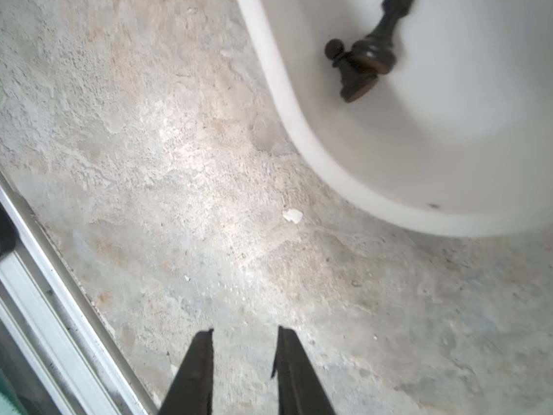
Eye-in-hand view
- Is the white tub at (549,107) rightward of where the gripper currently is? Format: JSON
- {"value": true}
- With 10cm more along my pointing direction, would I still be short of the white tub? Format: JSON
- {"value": false}
